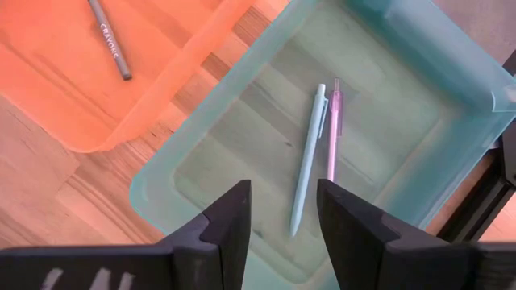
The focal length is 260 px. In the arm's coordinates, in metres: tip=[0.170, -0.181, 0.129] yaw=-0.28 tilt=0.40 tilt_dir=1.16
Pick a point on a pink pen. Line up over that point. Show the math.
Pink pen: at (332, 133)
Spot straight below the gripper: (266, 170)
Offset right in the picture ~ 0.063 m
Offset up in the picture ~ 0.036 m
Picture right, in the arm's axes = (cos(yaw), sin(yaw)) = (cos(-0.28), sin(-0.28)) = (0.961, -0.276)
Picture up, in the arm's axes = (-sin(yaw), cos(yaw)) = (0.276, 0.961)
Move = offset right * picture right + offset up * picture up = 0.063 * (0.961, -0.276) + 0.036 * (0.276, 0.961) = (0.070, 0.017) m
Goal = tip + move = (0.170, -0.181) + (0.070, 0.017) = (0.240, -0.164) m
Distance to move = sqrt(0.070**2 + 0.017**2) = 0.072 m
Lined up to begin with (within 0.02 m)? 0.072 >= 0.02, so no
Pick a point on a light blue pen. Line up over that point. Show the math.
Light blue pen: at (308, 153)
Spot straight below the gripper: (266, 170)
Offset right in the picture ~ 0.040 m
Offset up in the picture ~ 0.016 m
Picture right, in the arm's axes = (cos(yaw), sin(yaw)) = (cos(-0.28), sin(-0.28)) = (0.961, -0.276)
Picture up, in the arm's axes = (-sin(yaw), cos(yaw)) = (0.276, 0.961)
Move = offset right * picture right + offset up * picture up = 0.040 * (0.961, -0.276) + 0.016 * (0.276, 0.961) = (0.043, 0.004) m
Goal = tip + move = (0.170, -0.181) + (0.043, 0.004) = (0.213, -0.177) m
Distance to move = sqrt(0.043**2 + 0.004**2) = 0.043 m
Lined up to begin with (within 0.02 m)? 0.043 >= 0.02, so no
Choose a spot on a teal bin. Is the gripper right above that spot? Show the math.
Teal bin: at (419, 89)
Spot straight below the gripper: (266, 170)
Offset right in the picture ~ 0.155 m
Offset up in the picture ~ 0.081 m
Picture right, in the arm's axes = (cos(yaw), sin(yaw)) = (cos(-0.28), sin(-0.28)) = (0.961, -0.276)
Picture up, in the arm's axes = (-sin(yaw), cos(yaw)) = (0.276, 0.961)
Move = offset right * picture right + offset up * picture up = 0.155 * (0.961, -0.276) + 0.081 * (0.276, 0.961) = (0.171, 0.035) m
Goal = tip + move = (0.170, -0.181) + (0.171, 0.035) = (0.341, -0.146) m
Distance to move = sqrt(0.171**2 + 0.035**2) = 0.175 m
Lined up (within 0.02 m)? 0.175 >= 0.02, so no
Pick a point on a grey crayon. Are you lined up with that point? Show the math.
Grey crayon: at (109, 39)
Spot straight below the gripper: (266, 170)
Offset right in the picture ~ -0.143 m
Offset up in the picture ~ 0.118 m
Picture right, in the arm's axes = (cos(yaw), sin(yaw)) = (cos(-0.28), sin(-0.28)) = (0.961, -0.276)
Picture up, in the arm's axes = (-sin(yaw), cos(yaw)) = (0.276, 0.961)
Move = offset right * picture right + offset up * picture up = -0.143 * (0.961, -0.276) + 0.118 * (0.276, 0.961) = (-0.105, 0.153) m
Goal = tip + move = (0.170, -0.181) + (-0.105, 0.153) = (0.065, -0.028) m
Distance to move = sqrt((-0.105)**2 + 0.153**2) = 0.186 m
Lined up (within 0.02 m)? 0.186 >= 0.02, so no
